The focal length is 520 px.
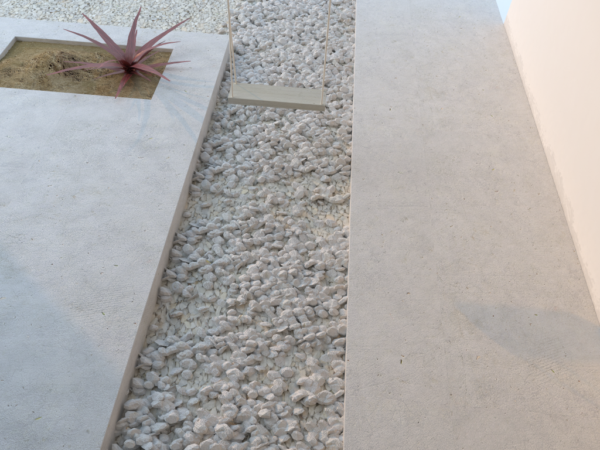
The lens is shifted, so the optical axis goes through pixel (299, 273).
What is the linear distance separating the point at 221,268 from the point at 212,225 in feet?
0.79

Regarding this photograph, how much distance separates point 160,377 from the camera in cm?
203

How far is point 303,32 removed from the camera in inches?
144

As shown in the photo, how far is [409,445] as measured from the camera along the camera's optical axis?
186 cm

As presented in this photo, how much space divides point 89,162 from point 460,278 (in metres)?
1.91

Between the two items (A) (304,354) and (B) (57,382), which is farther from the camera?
(A) (304,354)

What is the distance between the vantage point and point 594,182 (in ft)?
7.72

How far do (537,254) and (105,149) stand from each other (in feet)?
7.26

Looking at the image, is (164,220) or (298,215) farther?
(298,215)

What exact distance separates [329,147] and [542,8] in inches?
62.0

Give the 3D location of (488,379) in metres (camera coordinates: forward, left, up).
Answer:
(2.03, -0.74, -0.41)

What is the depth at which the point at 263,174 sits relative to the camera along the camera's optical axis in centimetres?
275

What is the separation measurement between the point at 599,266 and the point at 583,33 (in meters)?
1.21

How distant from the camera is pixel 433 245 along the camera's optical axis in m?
2.45

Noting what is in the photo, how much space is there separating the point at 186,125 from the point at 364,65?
1295 millimetres

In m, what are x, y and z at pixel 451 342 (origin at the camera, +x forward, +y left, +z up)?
(2.13, -0.62, -0.28)

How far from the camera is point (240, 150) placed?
289 centimetres

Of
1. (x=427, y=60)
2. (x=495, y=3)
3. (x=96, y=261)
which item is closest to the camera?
(x=96, y=261)

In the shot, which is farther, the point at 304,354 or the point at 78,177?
the point at 78,177

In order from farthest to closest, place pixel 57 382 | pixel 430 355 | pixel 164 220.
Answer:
pixel 164 220
pixel 430 355
pixel 57 382

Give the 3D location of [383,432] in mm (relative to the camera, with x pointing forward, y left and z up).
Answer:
(1889, -305, -578)

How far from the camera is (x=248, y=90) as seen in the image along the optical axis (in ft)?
8.15

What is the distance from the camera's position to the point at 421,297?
2260 mm
